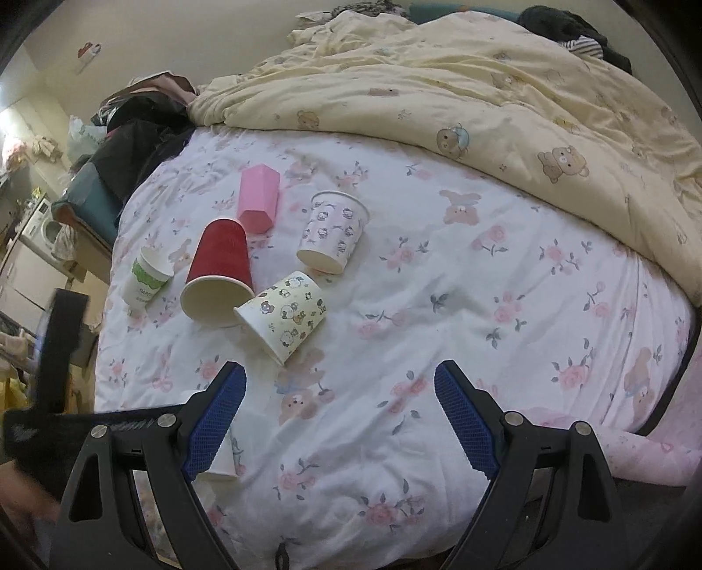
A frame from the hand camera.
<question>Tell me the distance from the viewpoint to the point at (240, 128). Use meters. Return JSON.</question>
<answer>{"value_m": 0.613}</answer>
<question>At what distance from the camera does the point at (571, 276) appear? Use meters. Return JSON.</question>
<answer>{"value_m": 0.199}</answer>
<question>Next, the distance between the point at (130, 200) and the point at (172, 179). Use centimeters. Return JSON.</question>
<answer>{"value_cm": 14.8}</answer>
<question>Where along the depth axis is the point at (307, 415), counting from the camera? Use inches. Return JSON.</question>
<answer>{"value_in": 8.7}</answer>
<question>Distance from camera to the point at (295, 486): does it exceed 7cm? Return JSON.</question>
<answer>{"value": true}</answer>
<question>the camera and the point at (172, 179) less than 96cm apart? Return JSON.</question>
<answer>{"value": true}</answer>
